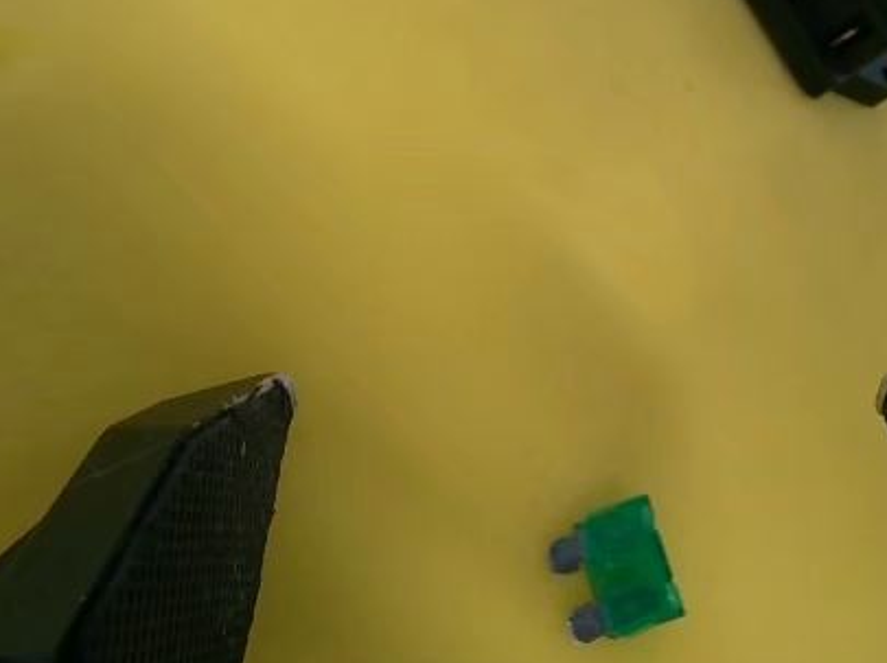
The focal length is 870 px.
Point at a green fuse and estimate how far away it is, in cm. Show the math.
Pixel: (618, 545)
Opposite edges: (594, 515), (632, 634)
Span in pixels = sqrt((632 - 594)^2 + (634 - 515)^2) = 125 px
Real span ≈ 1.7 cm
Depth = focal length * real span / span in pixels = 870 * 1.7 / 125 = 11.8 cm
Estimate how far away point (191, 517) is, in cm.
7.1
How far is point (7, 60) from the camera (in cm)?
10.1
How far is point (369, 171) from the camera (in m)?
0.12
